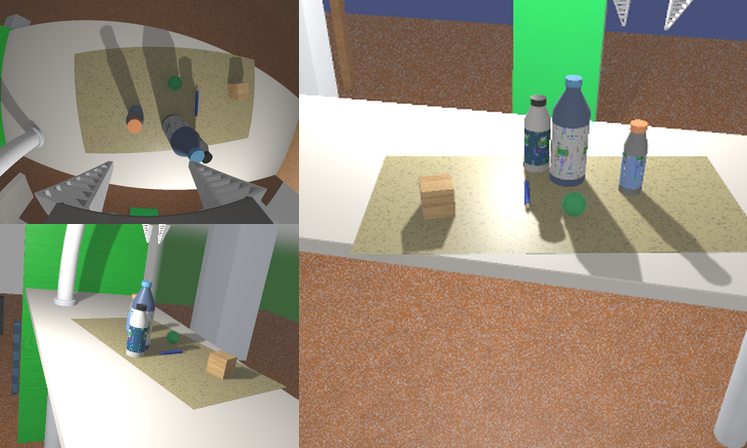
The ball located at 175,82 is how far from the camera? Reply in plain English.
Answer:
The distance from the camera to the ball located at 175,82 is 34.8cm.
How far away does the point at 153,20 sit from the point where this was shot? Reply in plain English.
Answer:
In camera coordinates, the point at 153,20 has a depth of 108.4cm.
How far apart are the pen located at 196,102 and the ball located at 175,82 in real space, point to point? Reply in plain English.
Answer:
The straight-line distance between the pen located at 196,102 and the ball located at 175,82 is 10.6cm.
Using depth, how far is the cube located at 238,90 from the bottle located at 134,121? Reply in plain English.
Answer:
Measured point to point, the cube located at 238,90 and the bottle located at 134,121 are 34.1cm apart.
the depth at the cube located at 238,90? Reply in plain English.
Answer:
The cube located at 238,90 lies at roughly 35.6cm from the camera.
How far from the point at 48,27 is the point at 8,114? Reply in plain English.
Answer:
The 3D distance between the point at 8,114 and the point at 48,27 comes to 42.5cm.
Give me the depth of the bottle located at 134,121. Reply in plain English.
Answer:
Looking through the camera, the bottle located at 134,121 is about 26.6cm away.
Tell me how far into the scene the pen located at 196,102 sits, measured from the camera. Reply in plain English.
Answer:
The distance from the camera to the pen located at 196,102 comes out to 39.9cm.
